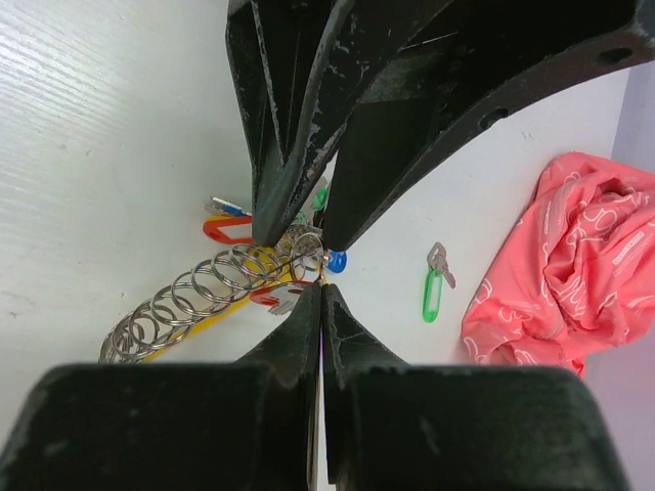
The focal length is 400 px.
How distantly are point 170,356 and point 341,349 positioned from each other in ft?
0.56

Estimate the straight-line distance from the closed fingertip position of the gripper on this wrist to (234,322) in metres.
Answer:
0.12

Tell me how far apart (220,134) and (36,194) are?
3.80 inches

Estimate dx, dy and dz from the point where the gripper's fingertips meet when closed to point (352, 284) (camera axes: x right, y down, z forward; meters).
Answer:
(0.021, 0.012, 0.153)

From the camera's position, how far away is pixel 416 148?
125mm

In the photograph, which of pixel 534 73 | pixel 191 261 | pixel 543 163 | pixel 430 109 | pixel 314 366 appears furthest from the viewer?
pixel 543 163

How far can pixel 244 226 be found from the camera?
0.784ft

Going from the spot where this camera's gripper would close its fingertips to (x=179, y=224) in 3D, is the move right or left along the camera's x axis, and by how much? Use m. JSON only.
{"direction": "left", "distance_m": 0.080}

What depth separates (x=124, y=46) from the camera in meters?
0.20

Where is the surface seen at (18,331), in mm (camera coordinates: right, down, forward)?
(-141, 39, 181)

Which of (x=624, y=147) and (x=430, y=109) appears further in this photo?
(x=624, y=147)

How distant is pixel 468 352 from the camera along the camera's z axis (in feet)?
1.33

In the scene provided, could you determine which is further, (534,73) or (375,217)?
(375,217)

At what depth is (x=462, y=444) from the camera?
3.0 centimetres

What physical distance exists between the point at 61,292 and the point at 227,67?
0.15 metres

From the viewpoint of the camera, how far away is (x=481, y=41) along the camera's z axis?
0.351 feet

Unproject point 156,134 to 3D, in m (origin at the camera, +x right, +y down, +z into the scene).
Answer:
(-0.091, -0.059, 0.210)

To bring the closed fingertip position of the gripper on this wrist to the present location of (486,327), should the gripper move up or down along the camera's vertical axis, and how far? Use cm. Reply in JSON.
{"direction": "down", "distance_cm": 6.1}

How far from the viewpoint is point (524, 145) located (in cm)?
44.1

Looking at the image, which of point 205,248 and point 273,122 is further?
point 205,248

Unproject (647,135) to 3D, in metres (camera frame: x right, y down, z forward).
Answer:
(0.483, -0.168, 0.597)

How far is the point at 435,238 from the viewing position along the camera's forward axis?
14.13 inches

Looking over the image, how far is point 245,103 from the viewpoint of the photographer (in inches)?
5.49

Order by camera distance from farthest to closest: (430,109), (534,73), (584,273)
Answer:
(584,273) → (430,109) → (534,73)

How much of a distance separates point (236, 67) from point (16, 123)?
11.4cm

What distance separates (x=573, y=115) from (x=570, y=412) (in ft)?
1.94

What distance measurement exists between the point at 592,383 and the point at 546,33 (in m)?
0.61
